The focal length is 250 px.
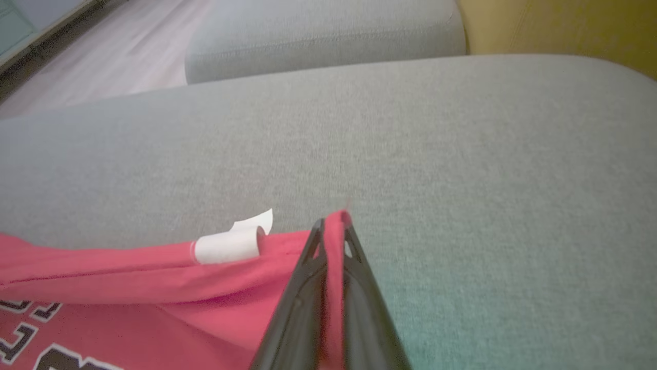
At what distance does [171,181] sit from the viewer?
218 mm

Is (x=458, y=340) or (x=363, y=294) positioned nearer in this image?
(x=363, y=294)

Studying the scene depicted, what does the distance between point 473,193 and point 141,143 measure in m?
0.31

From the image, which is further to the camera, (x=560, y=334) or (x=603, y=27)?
(x=603, y=27)

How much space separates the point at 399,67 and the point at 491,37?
233 mm

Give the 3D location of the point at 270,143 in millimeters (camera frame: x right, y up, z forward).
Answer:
(-52, 56, 229)

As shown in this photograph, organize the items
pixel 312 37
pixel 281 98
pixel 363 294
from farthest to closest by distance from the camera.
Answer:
1. pixel 312 37
2. pixel 281 98
3. pixel 363 294

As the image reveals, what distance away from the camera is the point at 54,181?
248 mm

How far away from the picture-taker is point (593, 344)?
123mm

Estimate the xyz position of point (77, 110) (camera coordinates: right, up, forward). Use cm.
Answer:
(-36.0, 13.5, 34.7)

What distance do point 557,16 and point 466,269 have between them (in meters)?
0.40

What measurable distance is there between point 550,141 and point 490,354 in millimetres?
171

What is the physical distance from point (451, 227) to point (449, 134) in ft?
0.29

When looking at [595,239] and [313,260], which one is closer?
[313,260]

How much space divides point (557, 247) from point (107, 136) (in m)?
0.43

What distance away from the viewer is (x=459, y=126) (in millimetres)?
214

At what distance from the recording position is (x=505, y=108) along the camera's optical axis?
22.2 centimetres

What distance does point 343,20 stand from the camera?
43.6cm

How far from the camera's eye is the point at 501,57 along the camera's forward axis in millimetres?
289

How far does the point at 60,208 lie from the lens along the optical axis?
0.732ft

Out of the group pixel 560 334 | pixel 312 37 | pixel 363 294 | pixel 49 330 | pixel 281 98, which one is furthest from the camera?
pixel 312 37

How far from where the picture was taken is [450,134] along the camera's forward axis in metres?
0.21

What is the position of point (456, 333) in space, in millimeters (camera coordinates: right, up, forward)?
(68, -68, 133)
